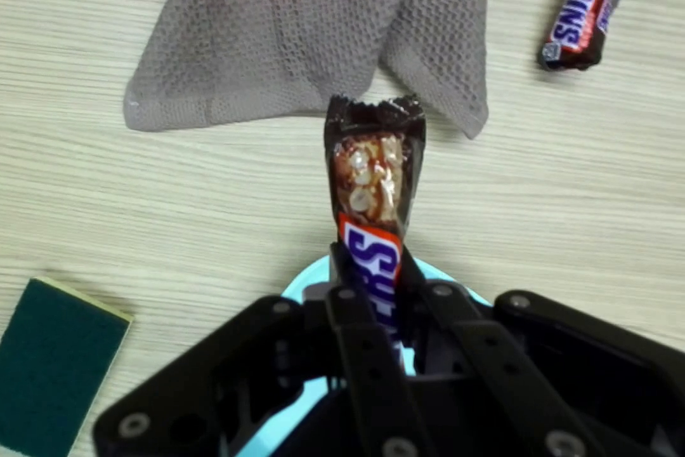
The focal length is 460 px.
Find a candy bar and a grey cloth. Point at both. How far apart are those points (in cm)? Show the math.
Candy bar: at (369, 178), depth ≈ 14.3 cm
Grey cloth: at (255, 63), depth ≈ 30.4 cm
Difference in the image plane ≈ 10.1 cm
Depth difference = 30.4 - 14.3 = 16.1 cm
Total distance = √(difference in the image plane² + depth difference²) = √(10.1² + 16.1²) = 19.0 cm
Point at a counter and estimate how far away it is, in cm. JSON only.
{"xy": [65, 191], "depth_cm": 31.1}
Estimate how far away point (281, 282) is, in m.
0.319
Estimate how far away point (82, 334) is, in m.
0.301
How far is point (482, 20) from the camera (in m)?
0.287
